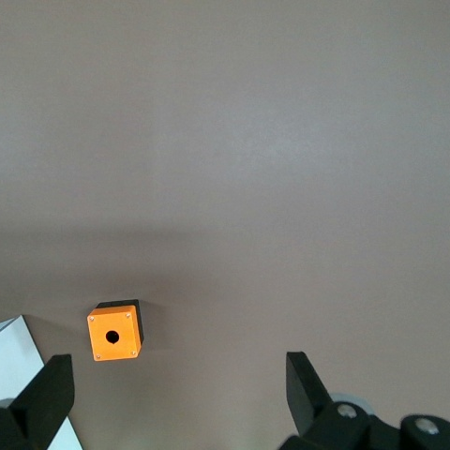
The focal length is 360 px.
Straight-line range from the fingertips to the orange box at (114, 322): 44.9 centimeters.
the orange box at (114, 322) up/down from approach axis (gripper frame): Down by 14.3 centimeters.
